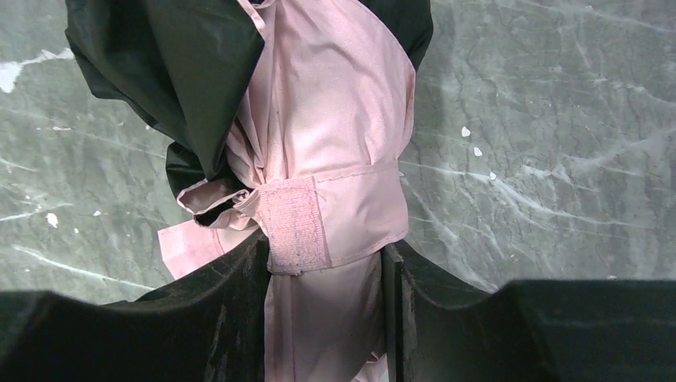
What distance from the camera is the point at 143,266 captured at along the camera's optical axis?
0.628ft

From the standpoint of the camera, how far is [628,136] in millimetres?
150

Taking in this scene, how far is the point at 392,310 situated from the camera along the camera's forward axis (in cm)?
10.8

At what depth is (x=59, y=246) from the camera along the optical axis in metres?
0.20

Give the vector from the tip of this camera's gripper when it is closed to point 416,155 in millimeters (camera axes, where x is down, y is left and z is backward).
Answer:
(-35, -40, -14)

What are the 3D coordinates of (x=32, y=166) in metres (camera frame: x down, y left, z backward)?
(-0.012, 0.173, -0.189)

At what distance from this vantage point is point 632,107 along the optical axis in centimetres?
14.8

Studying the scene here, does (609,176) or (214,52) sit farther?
(609,176)

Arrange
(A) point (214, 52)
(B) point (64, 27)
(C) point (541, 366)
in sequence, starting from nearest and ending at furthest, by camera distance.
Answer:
(C) point (541, 366) → (A) point (214, 52) → (B) point (64, 27)

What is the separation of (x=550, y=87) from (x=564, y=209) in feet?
0.18

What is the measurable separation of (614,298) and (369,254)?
0.270 ft

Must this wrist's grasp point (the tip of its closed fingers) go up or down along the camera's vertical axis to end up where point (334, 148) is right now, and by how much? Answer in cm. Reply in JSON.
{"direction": "up", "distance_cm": 3.1}

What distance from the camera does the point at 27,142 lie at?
0.19 m

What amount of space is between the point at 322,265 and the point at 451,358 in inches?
2.37

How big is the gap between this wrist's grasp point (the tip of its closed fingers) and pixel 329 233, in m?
0.04

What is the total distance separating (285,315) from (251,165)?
0.05m

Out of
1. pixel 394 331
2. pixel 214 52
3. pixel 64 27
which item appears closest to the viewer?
pixel 214 52

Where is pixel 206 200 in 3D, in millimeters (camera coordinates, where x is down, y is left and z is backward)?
(4, 46, -115)

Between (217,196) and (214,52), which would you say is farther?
(217,196)

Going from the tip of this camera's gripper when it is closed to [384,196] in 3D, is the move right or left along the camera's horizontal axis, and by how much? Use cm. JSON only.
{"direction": "right", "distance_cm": 1.9}

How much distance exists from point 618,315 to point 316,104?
8.8 centimetres

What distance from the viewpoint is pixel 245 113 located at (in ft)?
0.33

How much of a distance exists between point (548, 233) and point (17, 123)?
0.28 meters

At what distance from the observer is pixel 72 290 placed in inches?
7.86

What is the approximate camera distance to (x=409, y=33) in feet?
0.39

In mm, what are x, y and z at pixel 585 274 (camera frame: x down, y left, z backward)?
(41, -115, -163)

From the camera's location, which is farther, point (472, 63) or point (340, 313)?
point (472, 63)
